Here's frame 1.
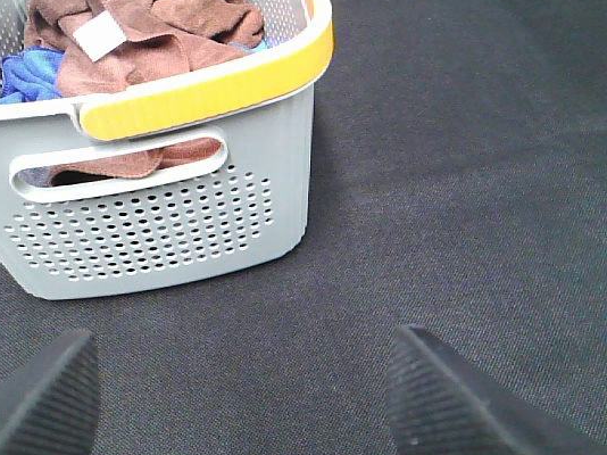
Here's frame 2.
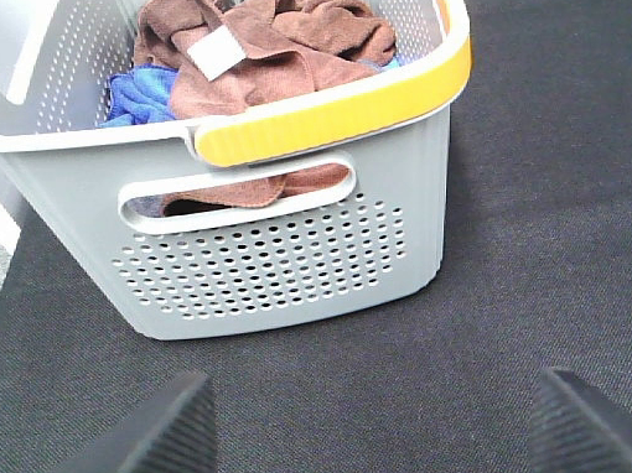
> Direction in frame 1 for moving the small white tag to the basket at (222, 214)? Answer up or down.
Down
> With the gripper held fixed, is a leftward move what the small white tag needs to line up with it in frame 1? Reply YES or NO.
NO
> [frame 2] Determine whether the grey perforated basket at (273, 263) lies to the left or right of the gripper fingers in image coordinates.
Left
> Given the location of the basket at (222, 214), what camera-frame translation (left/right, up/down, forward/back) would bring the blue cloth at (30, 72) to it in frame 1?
16.9 cm to the right, then 12.3 cm down, then 11.1 cm back
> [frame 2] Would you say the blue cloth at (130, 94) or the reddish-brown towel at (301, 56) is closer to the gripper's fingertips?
The reddish-brown towel
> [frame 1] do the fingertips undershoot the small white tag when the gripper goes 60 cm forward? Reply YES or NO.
NO
